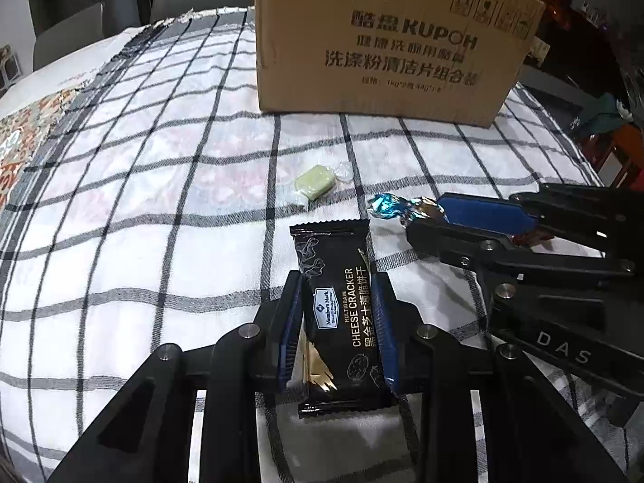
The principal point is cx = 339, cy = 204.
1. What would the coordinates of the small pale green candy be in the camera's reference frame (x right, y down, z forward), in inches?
(-0.4, -0.8, 6.9)
